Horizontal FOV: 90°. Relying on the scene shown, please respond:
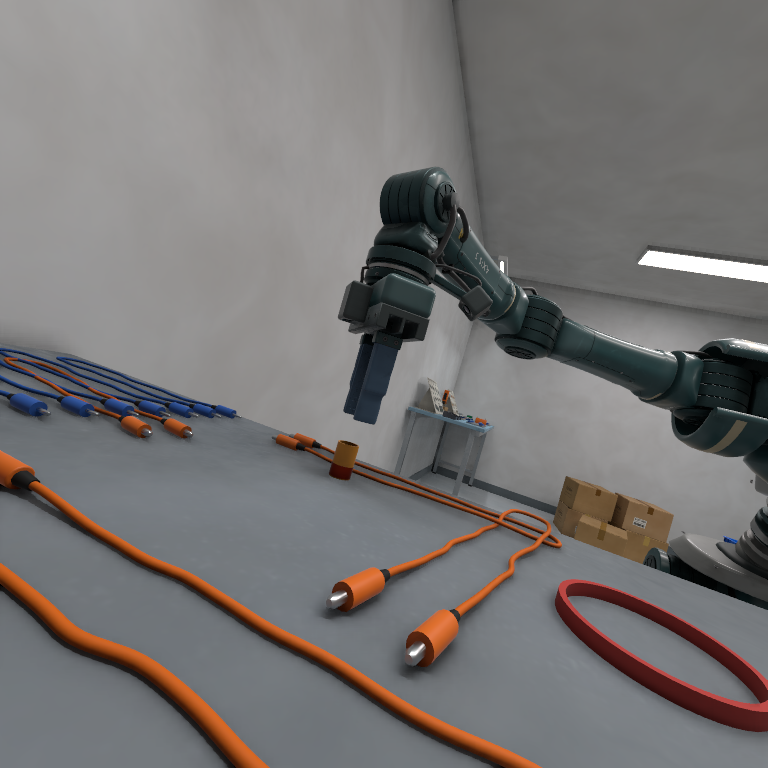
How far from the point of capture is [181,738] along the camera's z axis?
3.73 inches

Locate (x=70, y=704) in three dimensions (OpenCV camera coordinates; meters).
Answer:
(-0.078, 0.080, 0.095)

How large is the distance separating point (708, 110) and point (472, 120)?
1.235 m

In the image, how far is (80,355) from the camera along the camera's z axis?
2.287ft

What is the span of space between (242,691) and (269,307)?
1.127m

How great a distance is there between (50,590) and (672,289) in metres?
5.041

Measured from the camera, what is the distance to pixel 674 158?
7.494 ft

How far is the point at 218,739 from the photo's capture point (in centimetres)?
9.4

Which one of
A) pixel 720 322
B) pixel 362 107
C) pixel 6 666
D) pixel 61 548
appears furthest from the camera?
pixel 720 322

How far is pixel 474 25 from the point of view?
184.2 centimetres

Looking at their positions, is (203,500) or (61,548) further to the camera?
(203,500)

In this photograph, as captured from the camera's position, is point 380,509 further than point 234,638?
Yes

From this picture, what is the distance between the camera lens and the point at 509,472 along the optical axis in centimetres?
466.4

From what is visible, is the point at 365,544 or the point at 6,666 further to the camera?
the point at 365,544

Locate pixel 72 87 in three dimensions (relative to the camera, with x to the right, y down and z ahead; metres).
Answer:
(-0.480, -0.457, 0.585)

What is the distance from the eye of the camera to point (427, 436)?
413.5cm

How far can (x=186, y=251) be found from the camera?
33.09 inches

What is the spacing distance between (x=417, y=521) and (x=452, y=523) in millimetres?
40

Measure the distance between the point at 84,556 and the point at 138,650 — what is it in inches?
2.28

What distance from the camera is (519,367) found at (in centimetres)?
474.4

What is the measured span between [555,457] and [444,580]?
4.809 m

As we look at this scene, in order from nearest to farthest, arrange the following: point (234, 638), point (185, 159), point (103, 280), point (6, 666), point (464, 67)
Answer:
point (6, 666)
point (234, 638)
point (103, 280)
point (185, 159)
point (464, 67)

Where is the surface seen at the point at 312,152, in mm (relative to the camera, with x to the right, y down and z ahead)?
(-215, -696, 1141)
